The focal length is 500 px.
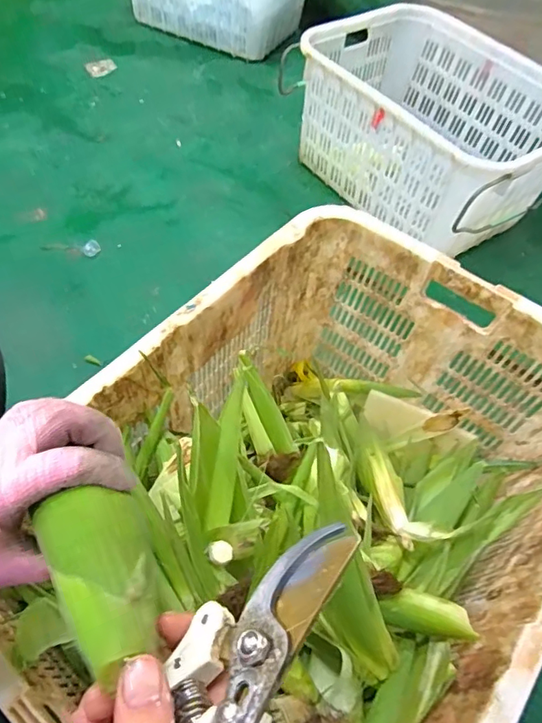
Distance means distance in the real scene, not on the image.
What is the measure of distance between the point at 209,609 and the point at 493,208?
45.20 inches

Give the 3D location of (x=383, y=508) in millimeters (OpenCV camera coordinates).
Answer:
(135, 180, 620)

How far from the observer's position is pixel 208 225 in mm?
1259

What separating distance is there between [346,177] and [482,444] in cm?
79.0

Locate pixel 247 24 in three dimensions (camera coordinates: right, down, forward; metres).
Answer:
(-0.086, -1.075, 1.687)

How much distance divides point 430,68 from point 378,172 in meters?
0.399

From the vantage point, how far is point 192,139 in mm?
1450

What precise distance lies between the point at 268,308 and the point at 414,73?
1.045 m

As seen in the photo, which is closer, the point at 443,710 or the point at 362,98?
the point at 443,710

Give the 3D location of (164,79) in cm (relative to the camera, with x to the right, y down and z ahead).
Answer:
(-34.9, -89.8, 164.3)

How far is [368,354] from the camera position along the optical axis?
862 millimetres

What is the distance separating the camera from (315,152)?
1366 mm

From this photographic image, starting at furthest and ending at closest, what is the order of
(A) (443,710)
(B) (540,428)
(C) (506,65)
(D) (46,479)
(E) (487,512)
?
1. (C) (506,65)
2. (B) (540,428)
3. (E) (487,512)
4. (A) (443,710)
5. (D) (46,479)

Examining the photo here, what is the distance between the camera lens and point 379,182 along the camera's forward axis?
4.074 ft

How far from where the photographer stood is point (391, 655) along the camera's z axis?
0.453 metres

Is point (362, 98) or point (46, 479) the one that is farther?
point (362, 98)

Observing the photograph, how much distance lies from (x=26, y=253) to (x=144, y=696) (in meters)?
1.164

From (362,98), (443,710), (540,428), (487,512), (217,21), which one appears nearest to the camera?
(443,710)

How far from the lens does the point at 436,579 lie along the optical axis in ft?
1.828

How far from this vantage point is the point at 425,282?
72.2 cm

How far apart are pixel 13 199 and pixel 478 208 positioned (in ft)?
3.666

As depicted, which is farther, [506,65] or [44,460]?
[506,65]

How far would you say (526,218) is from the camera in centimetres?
135.0
